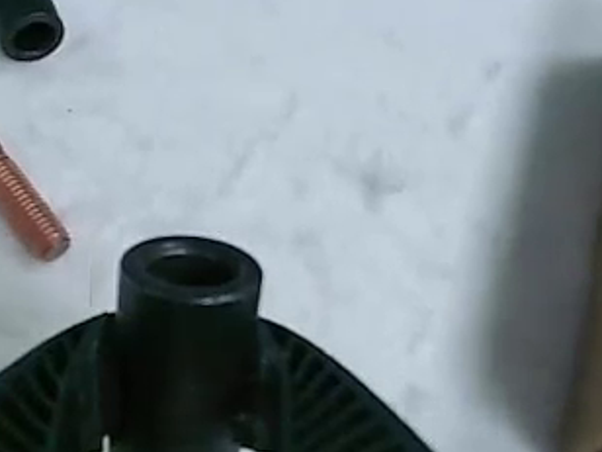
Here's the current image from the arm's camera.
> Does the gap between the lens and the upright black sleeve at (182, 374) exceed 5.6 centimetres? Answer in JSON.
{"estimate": true}
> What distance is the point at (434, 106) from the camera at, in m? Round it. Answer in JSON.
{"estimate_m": 0.25}
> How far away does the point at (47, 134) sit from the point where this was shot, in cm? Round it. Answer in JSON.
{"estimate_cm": 22}
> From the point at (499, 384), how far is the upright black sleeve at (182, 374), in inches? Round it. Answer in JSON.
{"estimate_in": 4}
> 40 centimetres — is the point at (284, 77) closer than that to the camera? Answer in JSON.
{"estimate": true}
